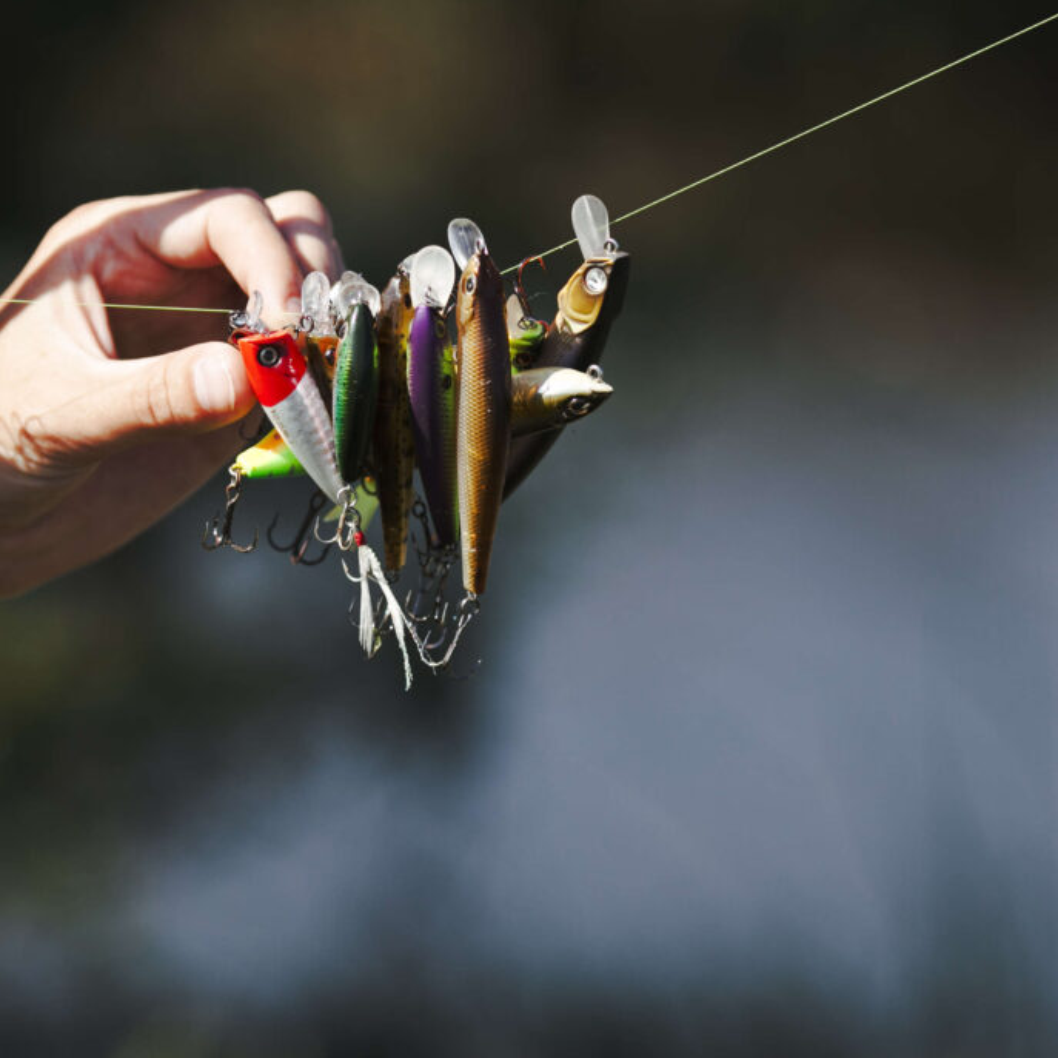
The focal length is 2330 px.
[request] Estimate the green lure located at [354, 391]'s real width, not how big it looks in the image.
[reply] 1.1 centimeters
[request] From where this photo was taken, how far away is the green lure located at [354, 391]?
[reply] 62.8 centimeters
[request] I'm curious how long the fishing lure located at [391, 419] is.
[reply] 8.2 centimeters
[request] What's the distance to the fishing lure located at [391, 419] from the camera position?
[reply] 64.6 centimeters
